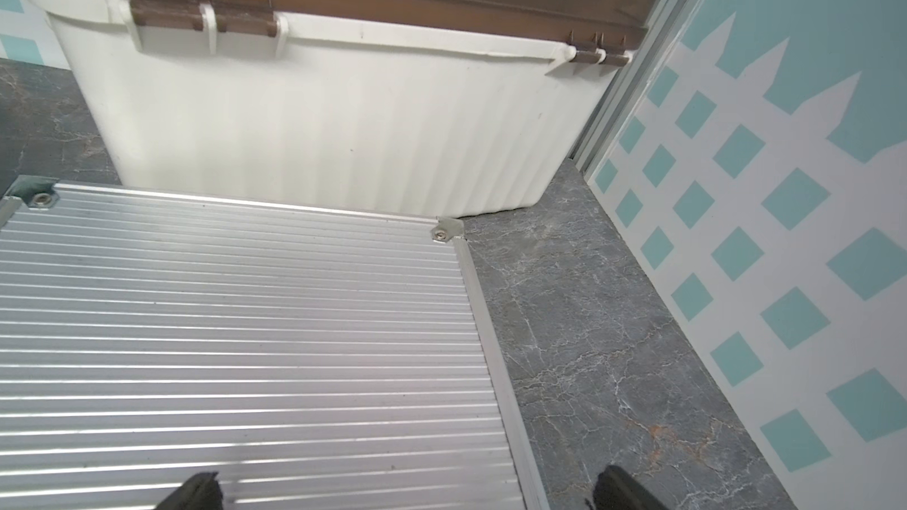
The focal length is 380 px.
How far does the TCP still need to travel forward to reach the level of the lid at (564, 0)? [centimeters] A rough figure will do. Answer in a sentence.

Along where the gripper points, the separation between its tips and the lid at (564, 0) is 20 cm.

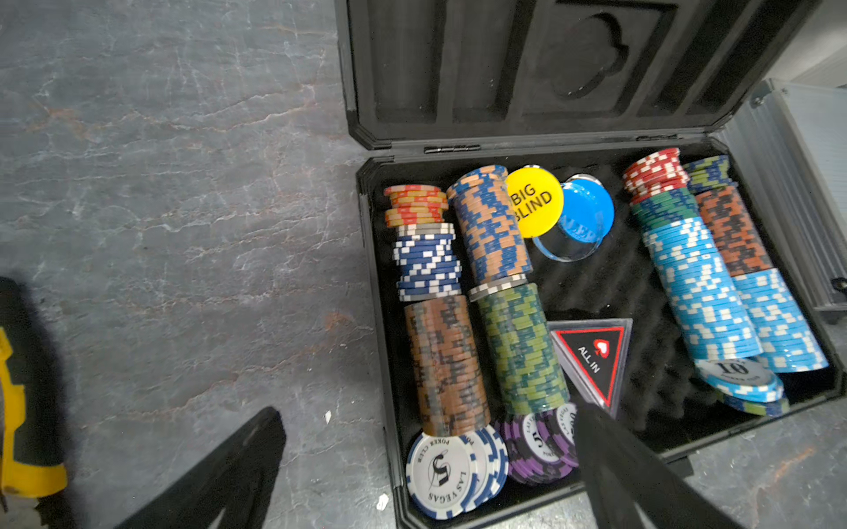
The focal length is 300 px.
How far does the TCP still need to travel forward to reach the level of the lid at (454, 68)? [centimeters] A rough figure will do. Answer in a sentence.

Along where the gripper points, the separation between its tips and the lid at (454, 68) is 15 cm.

